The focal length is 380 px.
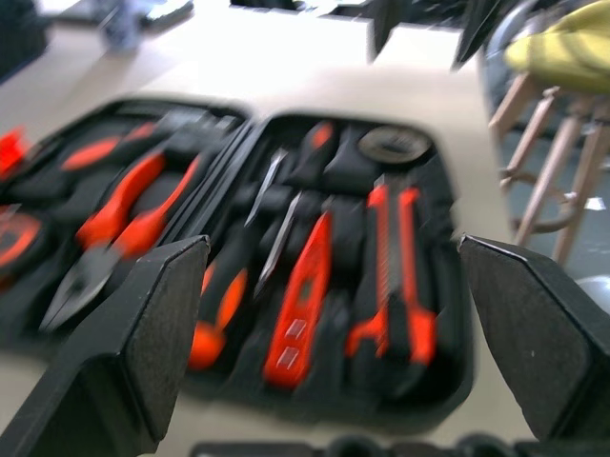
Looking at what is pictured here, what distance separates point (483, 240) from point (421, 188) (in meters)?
0.153

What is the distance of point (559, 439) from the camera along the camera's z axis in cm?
6.4

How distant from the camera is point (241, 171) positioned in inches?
10.03

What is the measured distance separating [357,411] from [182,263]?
0.100 meters

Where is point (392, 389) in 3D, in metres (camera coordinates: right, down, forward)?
(0.035, 0.063, 0.147)

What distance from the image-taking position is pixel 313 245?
202mm

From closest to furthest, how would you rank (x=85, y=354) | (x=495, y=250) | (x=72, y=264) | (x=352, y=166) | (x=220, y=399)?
1. (x=85, y=354)
2. (x=495, y=250)
3. (x=220, y=399)
4. (x=72, y=264)
5. (x=352, y=166)

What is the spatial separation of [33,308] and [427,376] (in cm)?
18.0

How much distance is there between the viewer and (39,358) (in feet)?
0.530

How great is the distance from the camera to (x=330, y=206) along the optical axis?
232mm

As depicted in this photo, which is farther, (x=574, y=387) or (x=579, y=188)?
(x=579, y=188)

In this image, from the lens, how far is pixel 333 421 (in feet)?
0.514

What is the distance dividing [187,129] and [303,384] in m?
0.224

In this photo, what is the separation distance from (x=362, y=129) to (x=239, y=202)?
128 millimetres

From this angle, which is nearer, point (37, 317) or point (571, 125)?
point (37, 317)

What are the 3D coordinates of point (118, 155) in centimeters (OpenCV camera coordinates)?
(-12.8, -5.2, 26.2)

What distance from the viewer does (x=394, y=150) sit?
11.11 inches

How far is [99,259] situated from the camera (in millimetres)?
194

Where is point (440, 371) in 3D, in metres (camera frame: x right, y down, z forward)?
(0.058, 0.059, 0.156)

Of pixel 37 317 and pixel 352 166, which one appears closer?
pixel 37 317

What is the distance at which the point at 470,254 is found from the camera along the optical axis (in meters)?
0.099

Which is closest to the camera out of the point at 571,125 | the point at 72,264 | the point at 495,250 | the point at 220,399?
the point at 495,250

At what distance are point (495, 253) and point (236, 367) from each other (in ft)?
0.373
